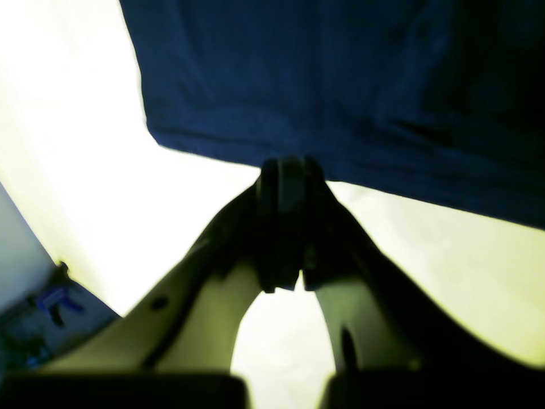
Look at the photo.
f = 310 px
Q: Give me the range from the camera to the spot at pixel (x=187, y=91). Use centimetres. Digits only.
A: 21.5
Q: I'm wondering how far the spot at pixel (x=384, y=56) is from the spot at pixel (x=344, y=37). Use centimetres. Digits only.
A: 2.1
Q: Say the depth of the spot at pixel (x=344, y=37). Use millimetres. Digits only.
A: 141
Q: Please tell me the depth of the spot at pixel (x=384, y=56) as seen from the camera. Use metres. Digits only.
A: 0.137
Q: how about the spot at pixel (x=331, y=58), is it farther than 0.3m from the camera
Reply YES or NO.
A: NO.
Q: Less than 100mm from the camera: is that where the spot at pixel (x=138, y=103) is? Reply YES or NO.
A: NO.
